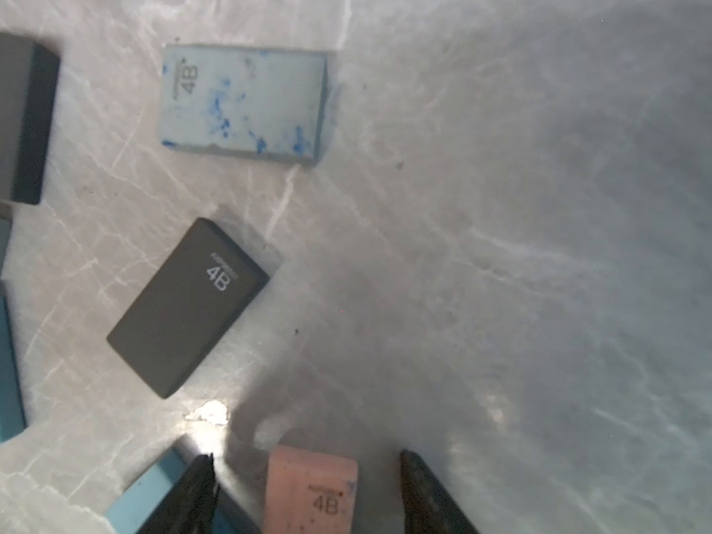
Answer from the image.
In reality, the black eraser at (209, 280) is 2.5 centimetres wide.
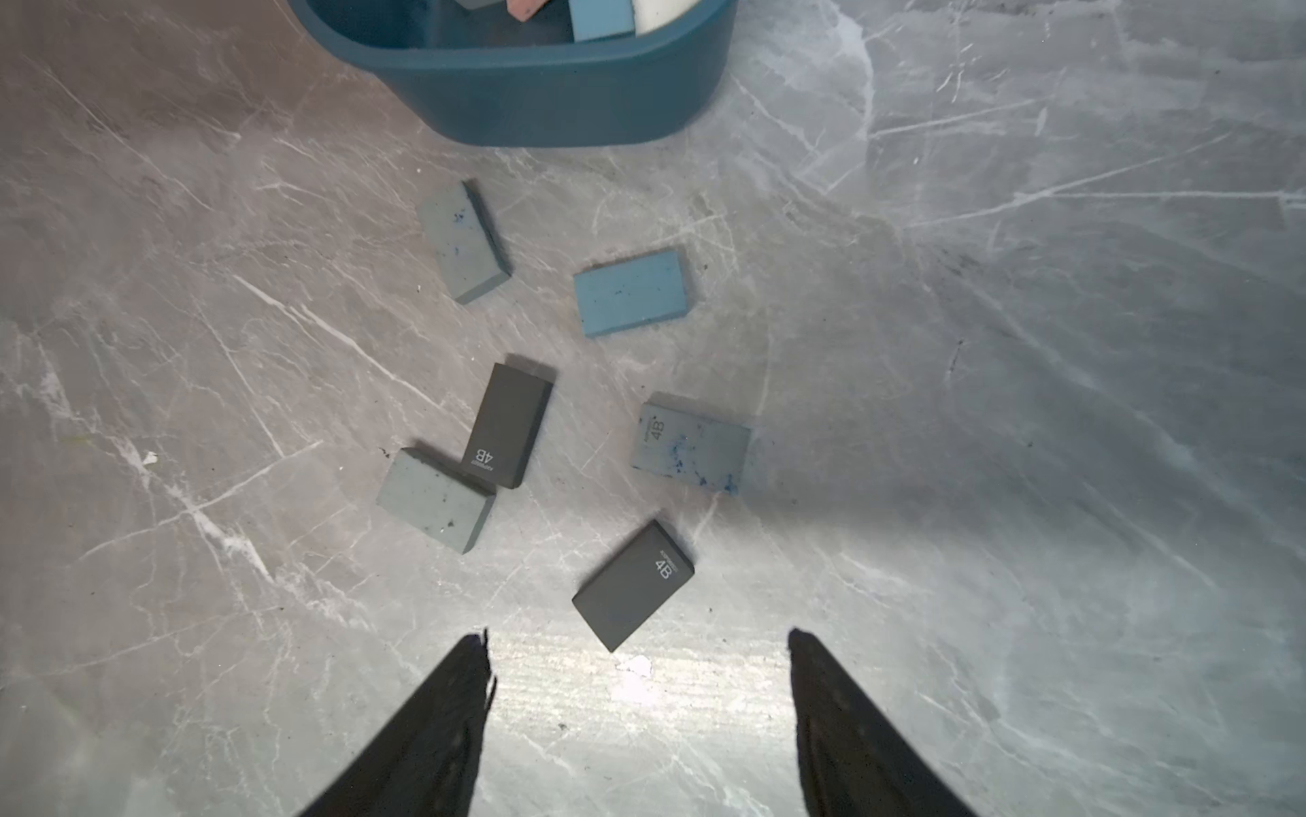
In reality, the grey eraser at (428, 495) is 2.5 centimetres wide.
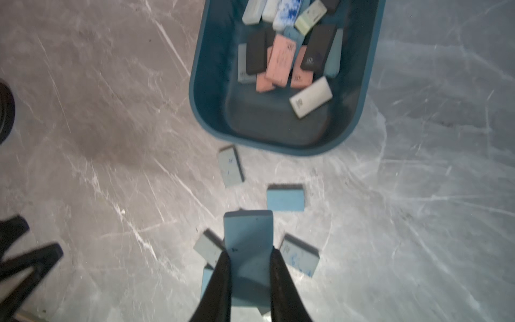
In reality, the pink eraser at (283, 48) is 2.5 centimetres wide.
